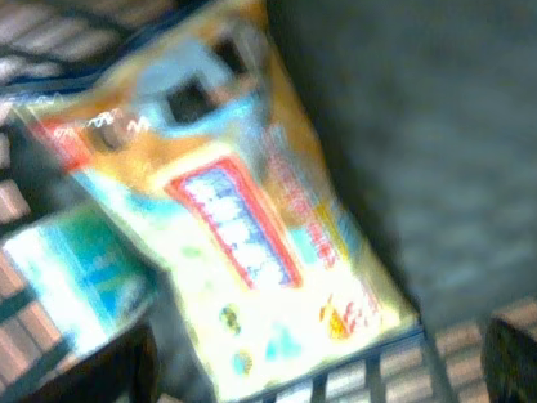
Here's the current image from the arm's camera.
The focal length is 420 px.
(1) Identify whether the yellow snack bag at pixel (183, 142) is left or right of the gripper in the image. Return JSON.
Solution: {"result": "left"}
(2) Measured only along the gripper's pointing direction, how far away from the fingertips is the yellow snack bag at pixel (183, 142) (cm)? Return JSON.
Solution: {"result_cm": 11.4}
